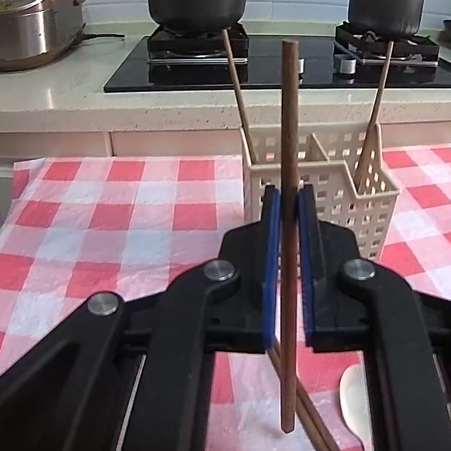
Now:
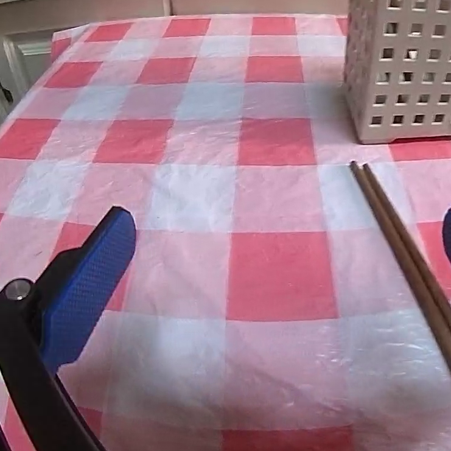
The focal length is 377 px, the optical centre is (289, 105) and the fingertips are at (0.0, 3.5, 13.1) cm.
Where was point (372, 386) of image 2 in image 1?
[257, 443]
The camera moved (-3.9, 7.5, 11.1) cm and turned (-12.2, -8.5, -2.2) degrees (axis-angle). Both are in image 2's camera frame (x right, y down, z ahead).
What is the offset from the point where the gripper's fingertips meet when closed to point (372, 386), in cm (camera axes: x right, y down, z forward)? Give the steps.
Same point in image 1: (257, 443)
Lens distortion: too large to triangulate
Depth ≈ 13.3 cm
Right of the camera ≈ 3.8 cm
Down from the camera ≈ 12.8 cm
From the fingertips = (right, down, depth) − fingertips = (3.8, 12.8, 13.3) − (0.0, 3.5, 13.1) = (3.8, 9.3, 0.2) cm
Between the fingers? no
